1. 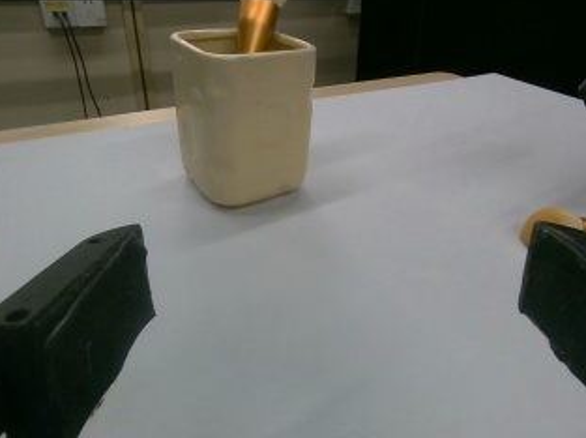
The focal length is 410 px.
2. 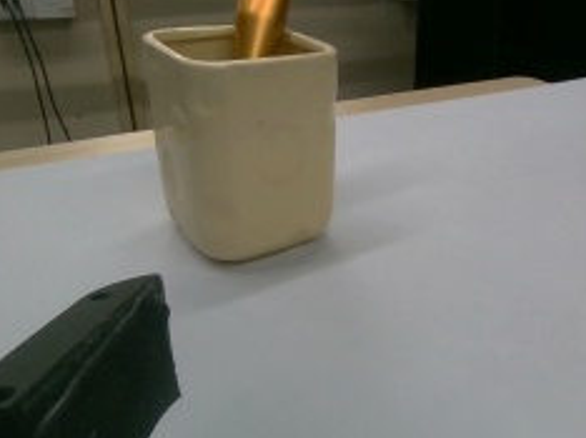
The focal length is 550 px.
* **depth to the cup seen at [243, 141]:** 259mm
